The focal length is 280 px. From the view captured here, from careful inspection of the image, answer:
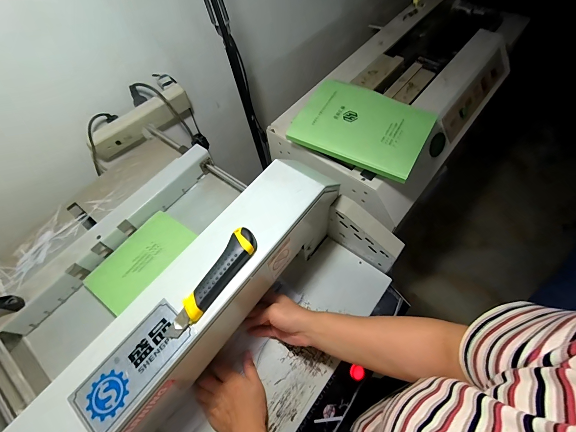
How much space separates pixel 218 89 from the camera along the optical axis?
1009mm

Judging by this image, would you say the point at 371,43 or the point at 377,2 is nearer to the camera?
the point at 371,43

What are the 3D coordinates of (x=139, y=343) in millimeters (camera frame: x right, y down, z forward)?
(-183, 156, 348)

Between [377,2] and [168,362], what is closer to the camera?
[168,362]

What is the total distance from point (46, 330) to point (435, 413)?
2.275 feet

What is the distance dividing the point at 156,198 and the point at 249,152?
0.60 m

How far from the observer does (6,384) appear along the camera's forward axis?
1.630 ft

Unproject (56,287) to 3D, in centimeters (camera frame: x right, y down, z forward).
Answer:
(-45.3, 14.0, 55.3)

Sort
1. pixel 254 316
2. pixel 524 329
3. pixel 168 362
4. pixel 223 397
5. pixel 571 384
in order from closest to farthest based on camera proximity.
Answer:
pixel 571 384 → pixel 524 329 → pixel 168 362 → pixel 223 397 → pixel 254 316

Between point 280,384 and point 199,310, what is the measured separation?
0.766 feet

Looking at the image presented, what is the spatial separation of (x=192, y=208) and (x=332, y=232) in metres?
0.34

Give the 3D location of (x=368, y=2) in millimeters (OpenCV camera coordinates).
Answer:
(349, -932, 1233)

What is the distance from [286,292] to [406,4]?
4.034ft

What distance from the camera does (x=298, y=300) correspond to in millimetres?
543

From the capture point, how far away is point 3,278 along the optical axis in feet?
2.02

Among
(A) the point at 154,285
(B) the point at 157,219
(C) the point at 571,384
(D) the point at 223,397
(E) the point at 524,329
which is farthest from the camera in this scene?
(B) the point at 157,219

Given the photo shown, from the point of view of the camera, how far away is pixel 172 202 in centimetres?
67.7

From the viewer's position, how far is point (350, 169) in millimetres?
691

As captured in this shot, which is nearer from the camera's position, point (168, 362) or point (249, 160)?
point (168, 362)

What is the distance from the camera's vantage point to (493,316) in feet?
0.99

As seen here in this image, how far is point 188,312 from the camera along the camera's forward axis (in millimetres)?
348

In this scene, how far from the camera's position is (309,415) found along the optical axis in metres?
0.48

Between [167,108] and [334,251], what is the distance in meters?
0.61
